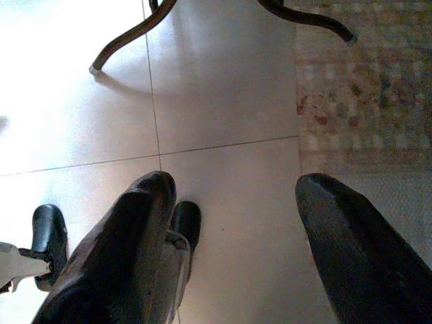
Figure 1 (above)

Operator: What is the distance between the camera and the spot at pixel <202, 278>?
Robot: about 62.9 cm
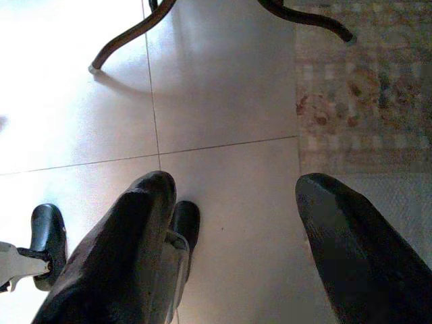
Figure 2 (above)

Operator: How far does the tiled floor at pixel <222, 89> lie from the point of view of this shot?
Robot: about 64.7 cm
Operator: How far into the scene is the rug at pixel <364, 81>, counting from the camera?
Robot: about 66.1 cm
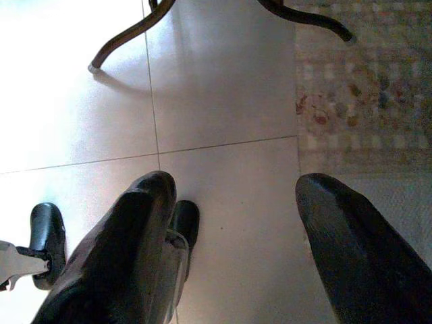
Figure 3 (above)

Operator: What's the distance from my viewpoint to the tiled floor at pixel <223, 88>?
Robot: about 64.7 cm
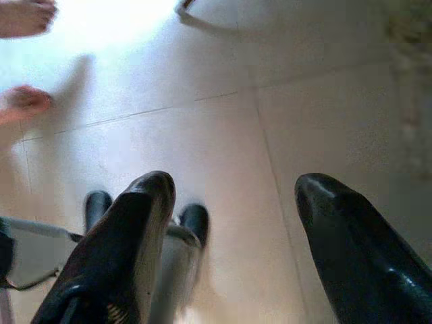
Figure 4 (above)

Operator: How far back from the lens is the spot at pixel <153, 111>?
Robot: about 64.4 cm
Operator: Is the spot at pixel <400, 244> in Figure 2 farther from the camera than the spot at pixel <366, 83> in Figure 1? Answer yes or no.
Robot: no
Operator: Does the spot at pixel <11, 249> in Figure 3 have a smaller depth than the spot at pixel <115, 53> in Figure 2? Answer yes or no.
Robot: yes
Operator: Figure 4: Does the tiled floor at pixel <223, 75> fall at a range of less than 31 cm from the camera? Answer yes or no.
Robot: no
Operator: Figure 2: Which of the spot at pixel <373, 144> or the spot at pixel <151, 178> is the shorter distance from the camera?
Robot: the spot at pixel <151, 178>
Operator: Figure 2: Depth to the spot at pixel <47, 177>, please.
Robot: about 63.5 cm
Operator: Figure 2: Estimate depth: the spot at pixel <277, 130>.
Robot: about 65.1 cm
